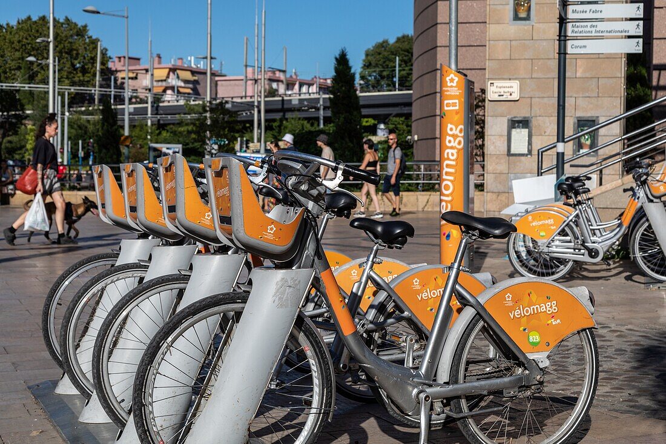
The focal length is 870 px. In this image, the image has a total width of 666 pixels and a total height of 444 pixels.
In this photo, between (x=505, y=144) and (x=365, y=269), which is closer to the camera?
(x=365, y=269)

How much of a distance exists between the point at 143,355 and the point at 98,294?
64.4 inches

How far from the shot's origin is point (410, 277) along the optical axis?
4.54 meters

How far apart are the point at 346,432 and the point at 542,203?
8153 millimetres

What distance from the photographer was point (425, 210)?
75.7 feet

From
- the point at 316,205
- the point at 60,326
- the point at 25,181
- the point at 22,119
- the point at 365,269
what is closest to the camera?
the point at 316,205

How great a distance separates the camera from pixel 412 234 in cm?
404

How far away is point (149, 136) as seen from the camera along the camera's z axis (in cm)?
6744

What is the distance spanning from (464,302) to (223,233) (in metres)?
1.12

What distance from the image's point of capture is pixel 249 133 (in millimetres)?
73562

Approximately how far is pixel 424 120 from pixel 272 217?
2560 cm

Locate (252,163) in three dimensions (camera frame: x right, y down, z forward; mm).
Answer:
(-346, -249, 3713)

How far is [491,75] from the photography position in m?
16.7

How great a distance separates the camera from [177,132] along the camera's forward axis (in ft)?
180

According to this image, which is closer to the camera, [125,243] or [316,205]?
[316,205]

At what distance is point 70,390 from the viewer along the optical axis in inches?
200

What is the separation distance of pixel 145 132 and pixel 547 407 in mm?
67487

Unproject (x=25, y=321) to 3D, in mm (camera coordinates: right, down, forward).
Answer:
(-2578, 832, 7266)

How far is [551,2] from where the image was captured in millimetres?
16422

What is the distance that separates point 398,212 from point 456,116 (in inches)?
482

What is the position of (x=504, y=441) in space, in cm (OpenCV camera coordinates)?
(81, 103, 407)

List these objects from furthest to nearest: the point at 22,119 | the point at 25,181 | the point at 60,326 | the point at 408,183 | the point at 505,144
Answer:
the point at 22,119, the point at 408,183, the point at 505,144, the point at 25,181, the point at 60,326

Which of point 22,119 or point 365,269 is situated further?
point 22,119
